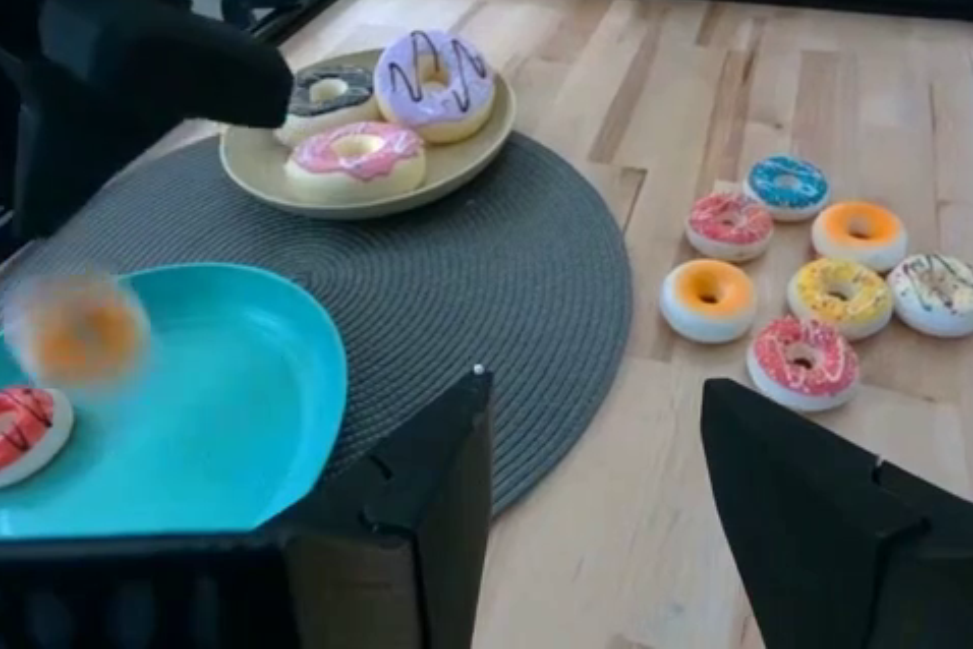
the beige plate at pixel <253, 153> left/right of gripper = left
tool-frame planar TCP move to the teal plate at pixel <200, 446> (centimetres; count left and up as positive) = +17, -11
the red donut at pixel <5, 436> lateral offset from the jaws (centimetres; count left as positive) = +24
vertical TCP jog to the red donut at pixel <5, 436> in wrist frame (centimetres; positive means up) = -10
the blue donut at pixel <788, 182> forward separation from the jaw tips along the approach axis (centimetres) = 29
depth reading for the red donut at pixel <5, 436> (centimetres) = 28
the blue donut at pixel <788, 182> offset from gripper (L/R) (centimetres; use signs: + is left) = -13
